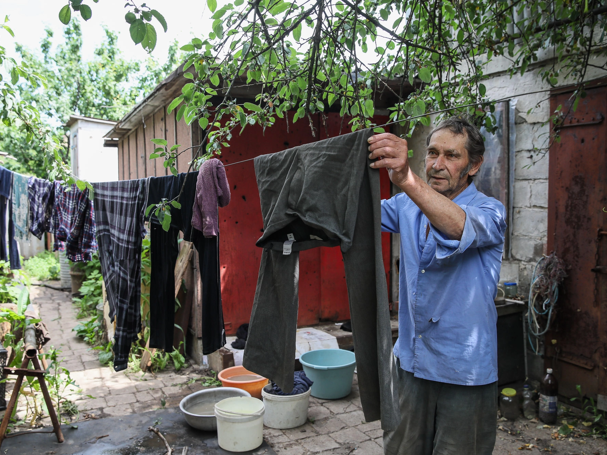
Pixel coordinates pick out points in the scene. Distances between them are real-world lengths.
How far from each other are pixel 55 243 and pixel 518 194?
4641 mm

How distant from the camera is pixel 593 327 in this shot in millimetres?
3995

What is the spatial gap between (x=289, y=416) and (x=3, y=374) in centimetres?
275

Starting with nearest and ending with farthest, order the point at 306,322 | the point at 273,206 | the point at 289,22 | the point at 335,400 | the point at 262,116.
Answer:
the point at 273,206 → the point at 289,22 → the point at 262,116 → the point at 335,400 → the point at 306,322

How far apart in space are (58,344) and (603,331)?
22.4ft

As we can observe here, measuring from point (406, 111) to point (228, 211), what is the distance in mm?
2927

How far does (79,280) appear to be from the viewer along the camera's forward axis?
32.1 ft

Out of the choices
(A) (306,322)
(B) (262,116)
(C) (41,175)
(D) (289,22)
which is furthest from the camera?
(C) (41,175)

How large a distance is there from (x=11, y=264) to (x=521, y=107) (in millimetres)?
5347

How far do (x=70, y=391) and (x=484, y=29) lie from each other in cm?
569

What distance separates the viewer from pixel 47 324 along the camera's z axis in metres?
7.89

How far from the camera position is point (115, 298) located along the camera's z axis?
3.44m

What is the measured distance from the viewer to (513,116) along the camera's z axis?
453 cm

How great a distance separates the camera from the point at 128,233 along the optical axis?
3166mm

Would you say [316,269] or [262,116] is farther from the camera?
[316,269]

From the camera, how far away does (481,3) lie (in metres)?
3.52

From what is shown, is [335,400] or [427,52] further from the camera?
[335,400]

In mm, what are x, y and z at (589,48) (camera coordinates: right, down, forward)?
(1966, -1232, 3166)

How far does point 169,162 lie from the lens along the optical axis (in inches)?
96.7

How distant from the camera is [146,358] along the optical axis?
5.37 metres

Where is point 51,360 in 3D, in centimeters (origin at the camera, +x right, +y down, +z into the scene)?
(-308, 163, 552)

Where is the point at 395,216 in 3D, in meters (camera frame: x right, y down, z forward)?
(0.47, -0.06, 2.36)

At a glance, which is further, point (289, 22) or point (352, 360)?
point (352, 360)
